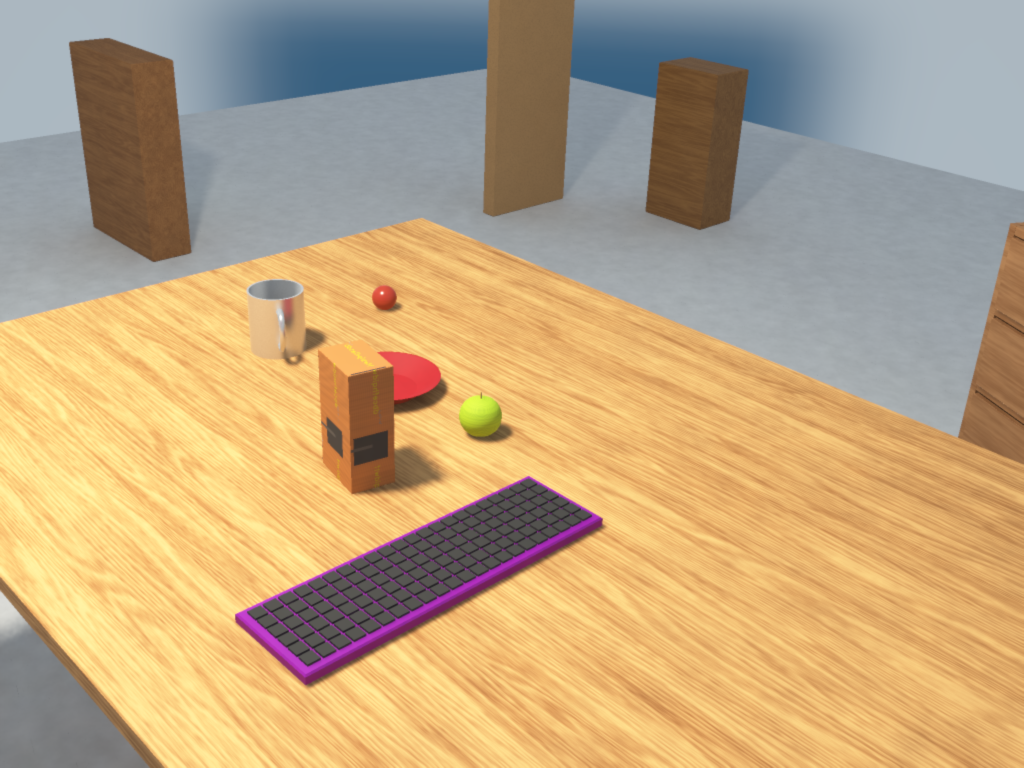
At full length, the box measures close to 0.19 meters.
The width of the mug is 0.08 meters.
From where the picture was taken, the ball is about 1.94 meters away.
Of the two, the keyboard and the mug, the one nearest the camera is the keyboard.
